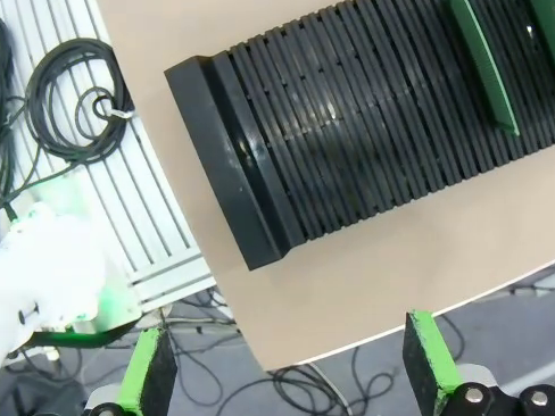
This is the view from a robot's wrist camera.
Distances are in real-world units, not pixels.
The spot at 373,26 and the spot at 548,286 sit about 1.36 m from each other.
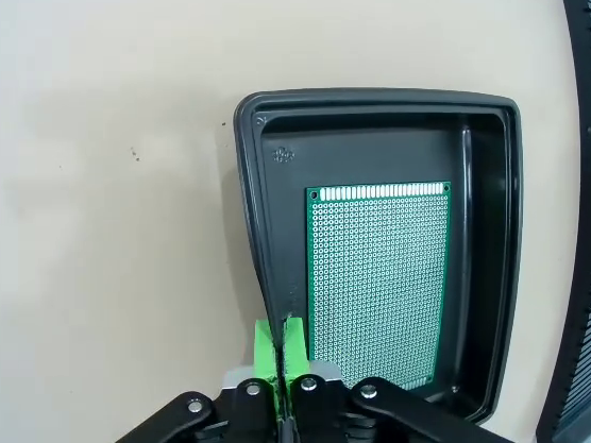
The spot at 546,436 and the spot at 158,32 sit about 0.43 m from each other.
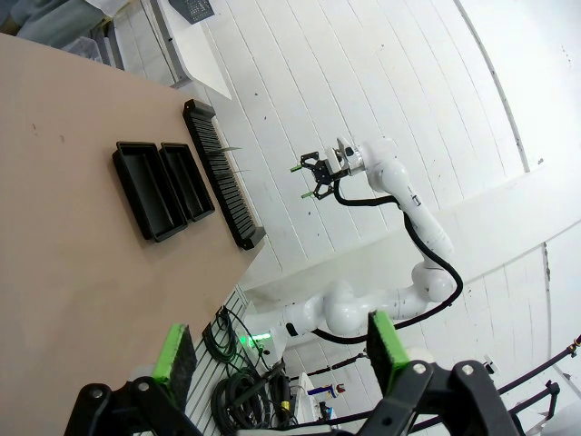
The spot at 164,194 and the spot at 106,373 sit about 0.39 m from each other.
